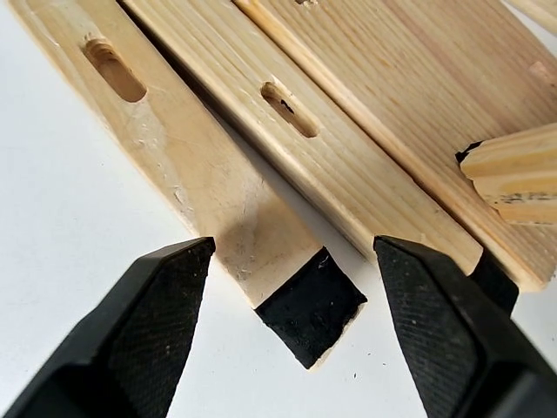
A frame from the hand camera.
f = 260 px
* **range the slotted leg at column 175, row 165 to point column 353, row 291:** 8.5 centimetres
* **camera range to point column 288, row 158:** 11.0 centimetres
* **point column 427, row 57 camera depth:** 13.6 centimetres
